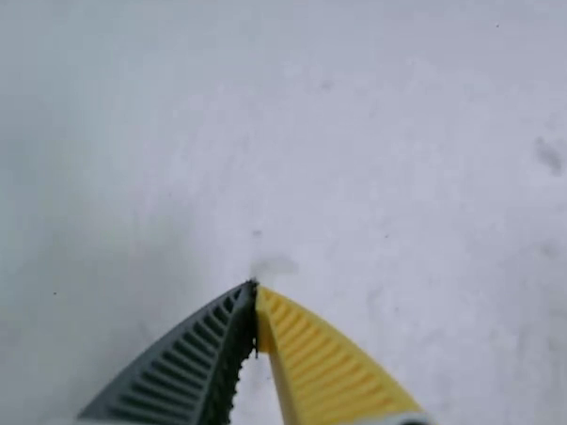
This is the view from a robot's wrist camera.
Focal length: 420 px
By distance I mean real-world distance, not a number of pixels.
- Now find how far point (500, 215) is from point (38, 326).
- 206 mm
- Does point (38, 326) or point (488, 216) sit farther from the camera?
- Point (488, 216), by depth.
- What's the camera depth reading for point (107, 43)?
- Around 222 mm.
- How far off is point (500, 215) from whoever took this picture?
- Point (500, 215) sits about 199 mm away.
